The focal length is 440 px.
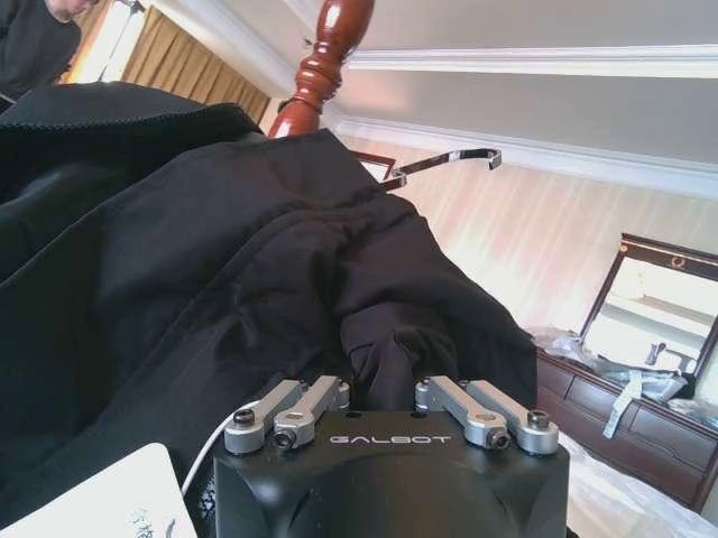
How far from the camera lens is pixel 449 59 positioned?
3274mm

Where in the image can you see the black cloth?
(169, 257)

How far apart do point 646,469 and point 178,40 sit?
17.545ft

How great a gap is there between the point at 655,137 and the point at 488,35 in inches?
52.03

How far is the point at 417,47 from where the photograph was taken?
134.72 inches

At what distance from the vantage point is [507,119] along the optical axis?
3.600 meters

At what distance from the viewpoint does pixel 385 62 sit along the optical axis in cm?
369.2

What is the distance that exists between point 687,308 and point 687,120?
1181mm

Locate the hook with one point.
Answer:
[449,160]

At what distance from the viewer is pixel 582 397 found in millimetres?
2625

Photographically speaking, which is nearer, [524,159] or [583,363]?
[583,363]

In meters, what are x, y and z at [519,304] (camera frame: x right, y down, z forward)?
(1.326, 0.256, 3.509)

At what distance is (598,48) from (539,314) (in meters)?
1.849

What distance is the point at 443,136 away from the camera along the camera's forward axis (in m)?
4.418

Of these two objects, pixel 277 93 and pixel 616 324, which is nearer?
pixel 616 324

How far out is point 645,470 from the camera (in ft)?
7.705

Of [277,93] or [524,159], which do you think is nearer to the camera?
[524,159]

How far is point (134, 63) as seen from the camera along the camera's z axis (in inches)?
170.76

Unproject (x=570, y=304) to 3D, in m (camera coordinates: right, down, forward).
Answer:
(1.624, 0.240, 3.284)
